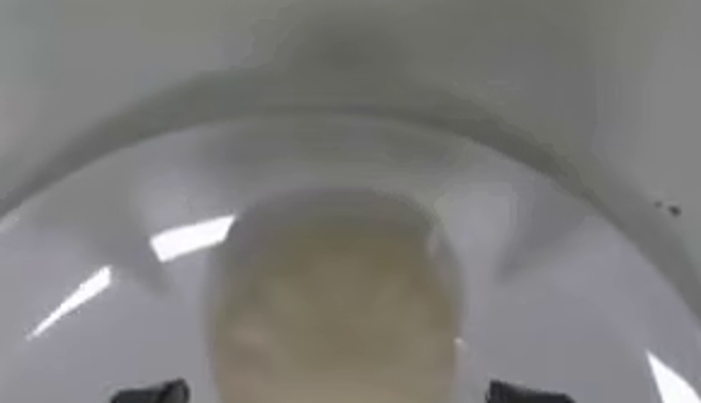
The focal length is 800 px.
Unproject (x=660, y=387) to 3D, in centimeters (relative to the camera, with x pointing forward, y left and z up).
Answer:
(28.3, -10.8, -6.5)

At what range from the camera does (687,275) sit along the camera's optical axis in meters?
0.293

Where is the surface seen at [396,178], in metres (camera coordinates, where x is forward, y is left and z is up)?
(0.263, -0.015, 0.007)

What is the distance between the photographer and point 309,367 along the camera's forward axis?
266mm

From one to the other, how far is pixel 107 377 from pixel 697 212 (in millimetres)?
215

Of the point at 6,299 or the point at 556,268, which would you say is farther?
the point at 556,268

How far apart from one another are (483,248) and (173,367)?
11.1cm

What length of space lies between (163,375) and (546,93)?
165mm

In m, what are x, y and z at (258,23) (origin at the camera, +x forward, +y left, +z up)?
(0.273, 0.032, 0.061)

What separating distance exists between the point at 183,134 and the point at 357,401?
0.106 meters

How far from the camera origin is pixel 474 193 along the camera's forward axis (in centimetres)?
26.7

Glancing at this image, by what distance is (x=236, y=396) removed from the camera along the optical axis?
0.263 m

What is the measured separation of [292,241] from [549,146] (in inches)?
3.89

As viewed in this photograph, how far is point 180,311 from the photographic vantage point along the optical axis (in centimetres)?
25.9

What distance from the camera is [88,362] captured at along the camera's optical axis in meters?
0.253

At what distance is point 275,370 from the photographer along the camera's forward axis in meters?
0.265

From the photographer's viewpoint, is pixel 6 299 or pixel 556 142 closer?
pixel 6 299

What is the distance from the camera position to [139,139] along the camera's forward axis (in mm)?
266

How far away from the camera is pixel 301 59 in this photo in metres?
0.275

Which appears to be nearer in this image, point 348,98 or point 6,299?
point 6,299
